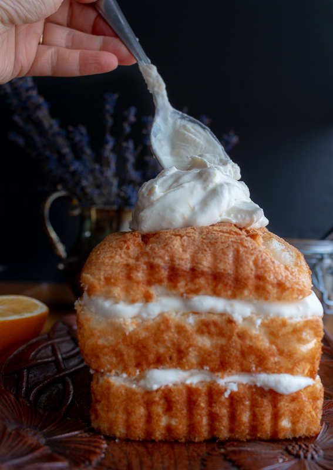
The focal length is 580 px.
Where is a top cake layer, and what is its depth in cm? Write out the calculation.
Pixel: (197, 265)
Opposite edges: (84, 265), (306, 265)
Size in pixels = 306 - 84 = 222 px
Real size: about 11.4 cm
Depth = focal length * real size / size in pixels = 580 * 11.4 / 222 = 29.8 cm
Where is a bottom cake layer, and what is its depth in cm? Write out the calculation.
Pixel: (204, 411)
Opposite edges: (91, 409), (320, 413)
Size in pixels = sqrt((320 - 91)^2 + (413 - 409)^2) = 229 px
Real size: about 11.9 cm
Depth = focal length * real size / size in pixels = 580 * 11.9 / 229 = 30.1 cm
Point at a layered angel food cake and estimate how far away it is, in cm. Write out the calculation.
Pixel: (199, 312)
Opposite edges: (152, 66), (223, 439)
Size in pixels = sqrt((223 - 152)^2 + (439 - 66)^2) = 380 px
Real size: about 19.6 cm
Depth = focal length * real size / size in pixels = 580 * 19.6 / 380 = 29.9 cm
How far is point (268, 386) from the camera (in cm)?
29.7
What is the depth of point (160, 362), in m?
0.30
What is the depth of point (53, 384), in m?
0.36
